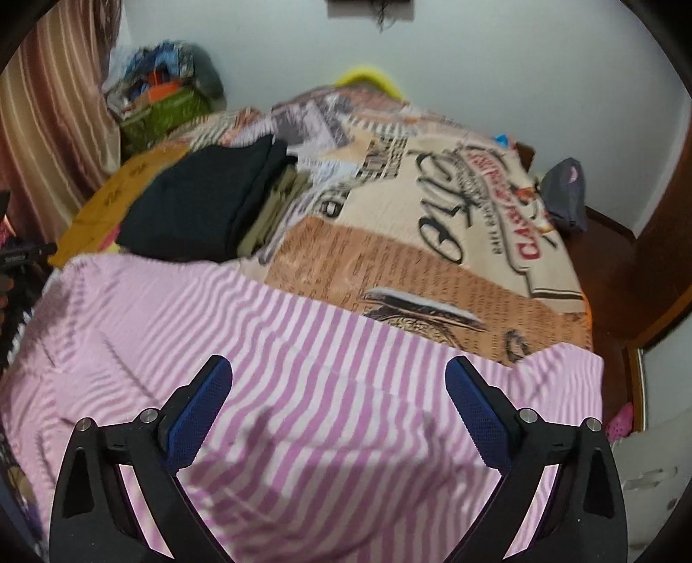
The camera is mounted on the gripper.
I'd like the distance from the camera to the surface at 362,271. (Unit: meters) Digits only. 0.266
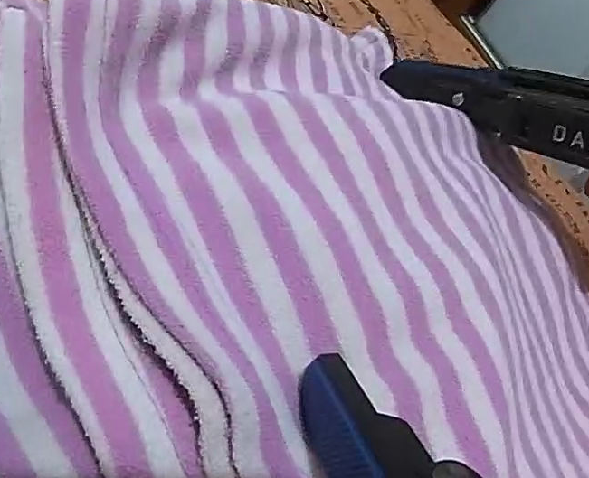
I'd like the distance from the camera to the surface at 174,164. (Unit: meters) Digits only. 0.135
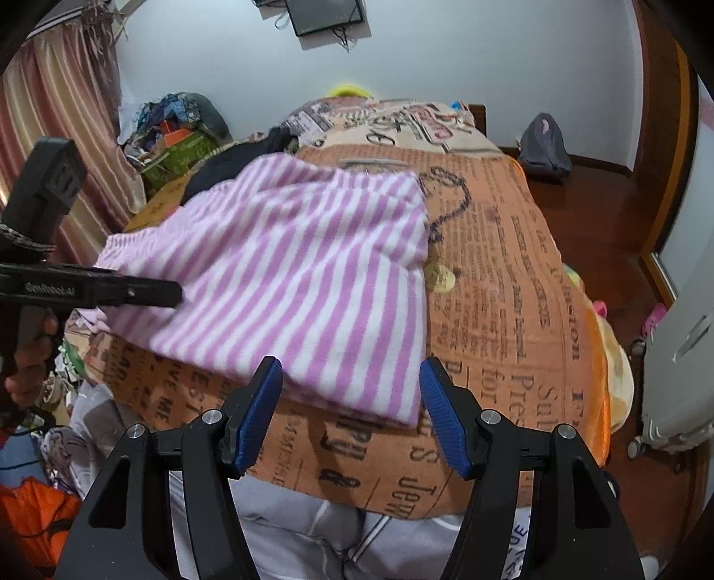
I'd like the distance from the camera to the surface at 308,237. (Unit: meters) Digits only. 0.195
